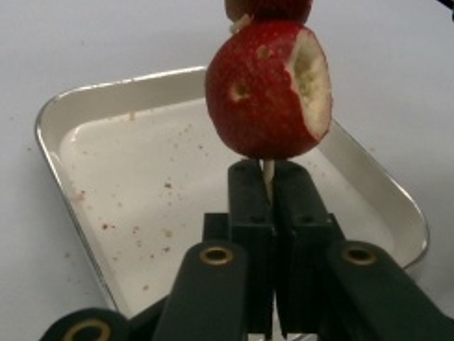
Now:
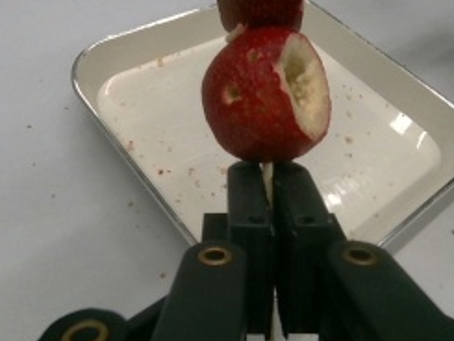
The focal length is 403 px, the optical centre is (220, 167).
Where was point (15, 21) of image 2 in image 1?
[2, 58]
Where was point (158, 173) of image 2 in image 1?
[102, 227]
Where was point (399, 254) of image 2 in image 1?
out of view
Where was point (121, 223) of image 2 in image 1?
[52, 274]
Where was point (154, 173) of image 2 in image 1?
[98, 227]
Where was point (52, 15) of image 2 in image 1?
[40, 58]
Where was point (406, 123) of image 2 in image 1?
[366, 207]
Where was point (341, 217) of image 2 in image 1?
hidden
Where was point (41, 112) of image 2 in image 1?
[3, 150]
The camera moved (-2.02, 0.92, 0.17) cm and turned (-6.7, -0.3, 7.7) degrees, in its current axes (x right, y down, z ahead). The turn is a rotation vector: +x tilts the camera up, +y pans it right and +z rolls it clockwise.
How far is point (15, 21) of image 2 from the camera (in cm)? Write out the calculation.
Match in image 1: (2, 58)
Lens distortion: small
With the camera's turn undone = (2, 58) rotated by (6.7, 0.3, -7.7) degrees = (-19, 38)
Disparity in x = -19 - 15 = -34 px
Pixels from centre = -19 - 220 = -239 px
Depth = (focal length * move right - pixels from centre * move ahead) / disparity = (403 * (-2.02) - (-239) * 0.17) / (-34) = (-814.06 - (-40.63)) / (-34) = -773.43 / (-34) = 22.7 cm
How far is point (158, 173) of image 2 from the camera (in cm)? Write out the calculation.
Match in image 1: (102, 227)
Lens distortion: small
With the camera's turn undone = (102, 227) rotated by (6.7, 0.3, -7.7) degrees = (112, 194)
Disparity in x = 112 - 158 = -46 px
Pixels from centre = 112 - 220 = -108 px
Depth = (focal length * move right - pixels from centre * move ahead) / disparity = (403 * (-2.02) - (-108) * 0.17) / (-46) = (-814.06 - (-18.36)) / (-46) = -795.7 / (-46) = 17.3 cm
